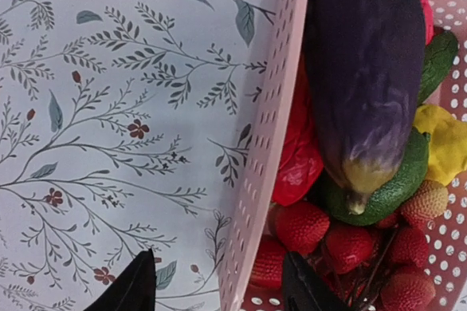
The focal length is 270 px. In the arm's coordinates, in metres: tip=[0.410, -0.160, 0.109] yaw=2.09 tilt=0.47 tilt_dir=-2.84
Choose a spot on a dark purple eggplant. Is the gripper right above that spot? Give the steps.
Dark purple eggplant: pixel (365, 29)
Where the gripper would land: (204, 198)
Gap right in the picture ≈ 0.066 m
Gap up in the picture ≈ 0.095 m
Picture right, in the arm's axes = (cos(yaw), sin(yaw)) = (cos(2.09), sin(2.09)) = (-0.496, 0.868)
Picture up, in the arm's axes = (-sin(yaw), cos(yaw)) = (-0.868, -0.496)
Move = gap right × picture right + gap up × picture up = 0.066 × (-0.496, 0.868) + 0.095 × (-0.868, -0.496) = (-0.115, 0.010) m
Target = tip + move = (0.410, -0.160) + (-0.115, 0.010) = (0.295, -0.150) m
Length of the move = √((-0.115)² + 0.010²) = 0.115 m
Lined up (within 0.02 m)? 0.115 ≥ 0.02, so no
